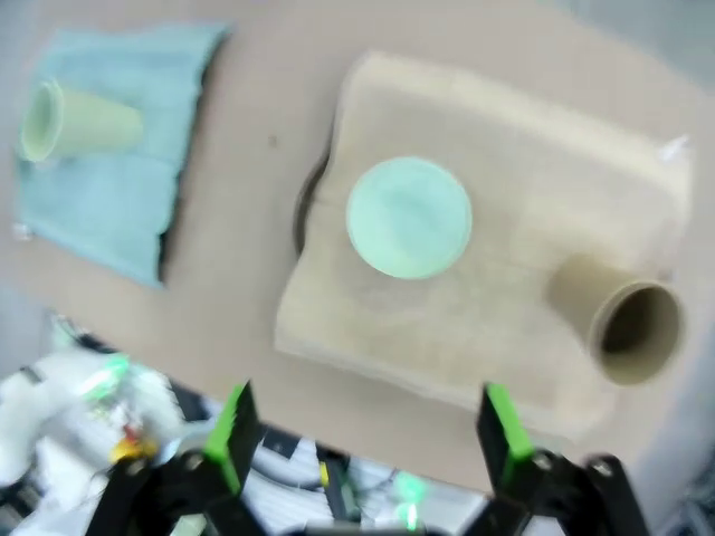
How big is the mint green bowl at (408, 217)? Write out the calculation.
Actual size ≈ 11.6 cm
Edges: (346, 218), (470, 218)
Size in pixels = 470 − 346 = 124 px
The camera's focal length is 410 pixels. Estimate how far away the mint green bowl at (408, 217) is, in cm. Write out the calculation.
Depth = focal length × actual size / size in pixels = 410 × 11.6 / 124 = 38.4 cm
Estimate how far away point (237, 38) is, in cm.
40.9
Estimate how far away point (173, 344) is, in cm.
52.3
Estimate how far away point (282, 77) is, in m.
0.412
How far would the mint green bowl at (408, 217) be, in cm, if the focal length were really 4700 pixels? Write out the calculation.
Depth = focal length × actual size / size in pixels = 4700 × 11.6 / 124 = 439.7 cm
